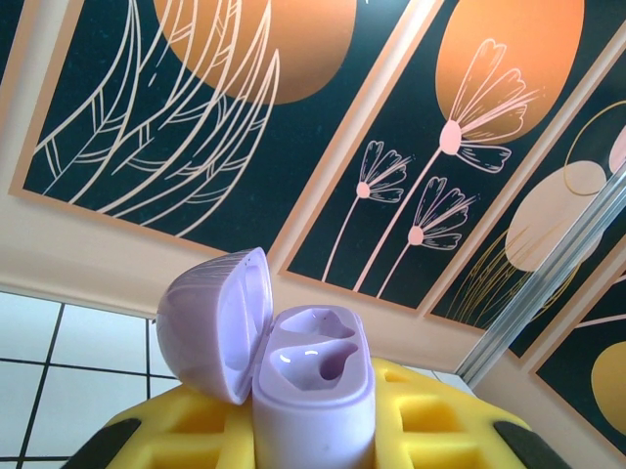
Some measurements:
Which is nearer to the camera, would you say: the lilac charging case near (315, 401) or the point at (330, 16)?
lilac charging case near (315, 401)
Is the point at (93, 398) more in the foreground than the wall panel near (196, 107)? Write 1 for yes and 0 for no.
1
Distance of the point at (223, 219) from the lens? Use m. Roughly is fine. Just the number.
0.53
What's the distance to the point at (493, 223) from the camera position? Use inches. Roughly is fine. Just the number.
29
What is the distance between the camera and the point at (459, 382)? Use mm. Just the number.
848
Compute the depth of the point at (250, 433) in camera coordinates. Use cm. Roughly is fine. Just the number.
6
